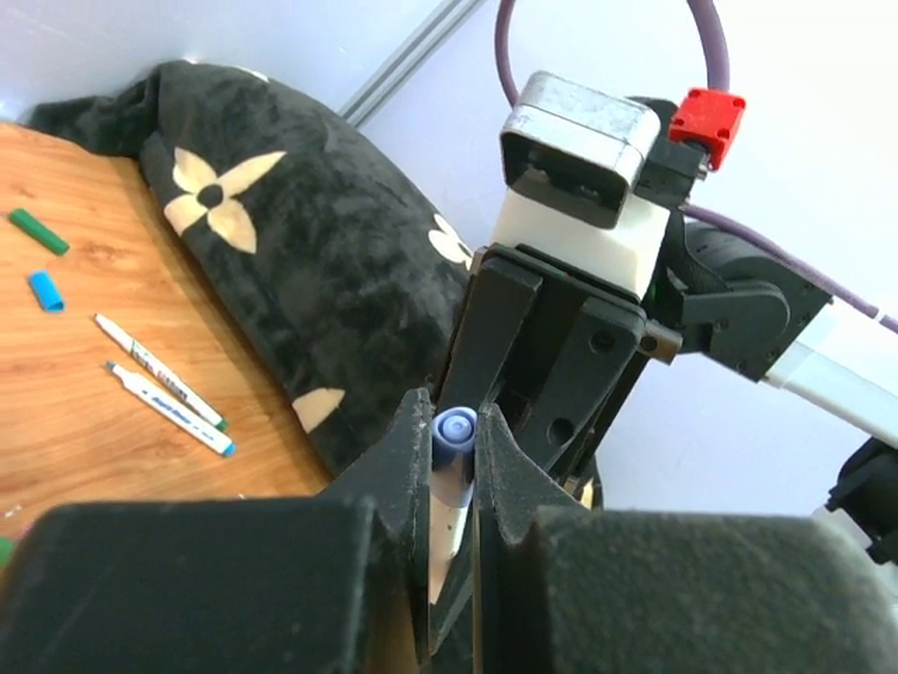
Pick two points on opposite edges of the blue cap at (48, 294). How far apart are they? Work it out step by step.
Real size: about 3.4 cm
Endpoints: (36, 271), (57, 312)
Size in pixels = sqrt((57 - 36)^2 + (312 - 271)^2) = 46 px
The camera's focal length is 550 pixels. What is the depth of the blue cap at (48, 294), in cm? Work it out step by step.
Distance from the camera = focal length * real size / size in pixels = 550 * 3.4 / 46 = 40.7 cm
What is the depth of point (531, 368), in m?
0.198
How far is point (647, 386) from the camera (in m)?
0.746
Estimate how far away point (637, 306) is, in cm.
18.0
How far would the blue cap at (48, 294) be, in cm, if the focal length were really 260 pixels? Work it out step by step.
Distance from the camera = focal length * real size / size in pixels = 260 * 3.4 / 46 = 19.2 cm
